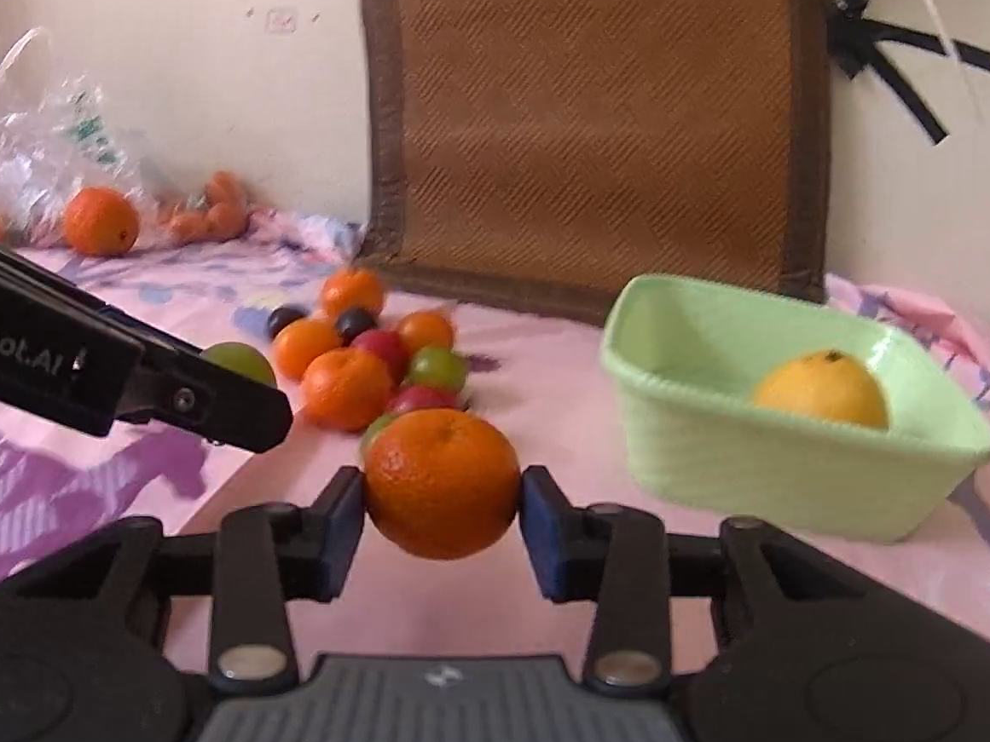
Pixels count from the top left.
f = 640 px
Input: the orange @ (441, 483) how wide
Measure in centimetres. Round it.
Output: 3 cm
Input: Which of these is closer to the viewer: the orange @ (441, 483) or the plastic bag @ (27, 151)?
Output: The orange
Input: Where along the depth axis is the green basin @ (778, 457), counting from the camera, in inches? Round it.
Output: 8 in
